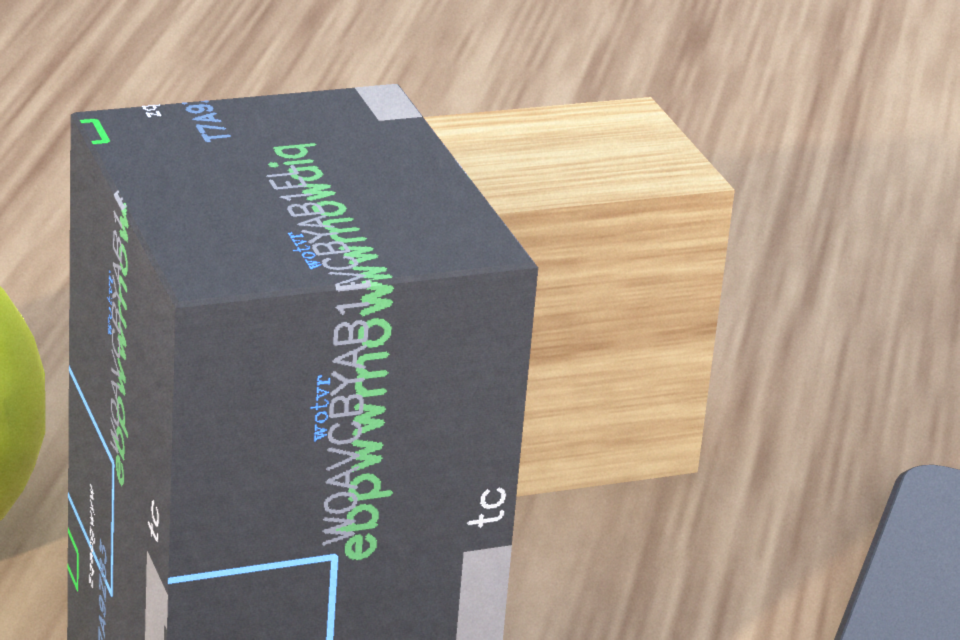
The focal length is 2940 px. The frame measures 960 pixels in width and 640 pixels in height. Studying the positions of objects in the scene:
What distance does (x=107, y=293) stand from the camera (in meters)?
0.55

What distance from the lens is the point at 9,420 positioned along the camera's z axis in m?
0.62

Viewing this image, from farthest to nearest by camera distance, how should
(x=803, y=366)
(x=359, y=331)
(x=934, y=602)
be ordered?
(x=803, y=366) > (x=934, y=602) > (x=359, y=331)

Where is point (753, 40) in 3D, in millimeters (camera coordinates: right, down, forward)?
(87, -89, 936)

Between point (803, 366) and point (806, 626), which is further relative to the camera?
point (803, 366)

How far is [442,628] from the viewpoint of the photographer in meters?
0.56

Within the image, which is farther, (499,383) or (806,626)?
(806,626)

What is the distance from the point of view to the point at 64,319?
751 millimetres

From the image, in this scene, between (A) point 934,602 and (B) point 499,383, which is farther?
(A) point 934,602

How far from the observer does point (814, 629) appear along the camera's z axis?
656mm

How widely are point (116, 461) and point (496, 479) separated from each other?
0.07 metres

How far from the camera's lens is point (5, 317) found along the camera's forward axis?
0.63 m

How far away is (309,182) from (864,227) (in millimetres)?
317

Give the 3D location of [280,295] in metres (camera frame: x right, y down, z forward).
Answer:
(-0.034, -0.004, 0.507)

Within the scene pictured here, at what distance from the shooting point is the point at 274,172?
1.791 ft

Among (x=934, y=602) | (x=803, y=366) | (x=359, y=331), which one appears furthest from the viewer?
(x=803, y=366)

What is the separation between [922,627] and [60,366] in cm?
22.5

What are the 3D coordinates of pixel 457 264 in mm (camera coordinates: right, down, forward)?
(-4, -10, 520)

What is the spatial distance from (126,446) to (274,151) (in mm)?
62

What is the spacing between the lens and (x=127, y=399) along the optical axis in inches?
21.39

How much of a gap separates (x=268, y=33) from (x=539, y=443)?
10.44 inches

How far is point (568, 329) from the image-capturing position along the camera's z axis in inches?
26.58

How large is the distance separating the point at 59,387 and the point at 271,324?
22.3 cm
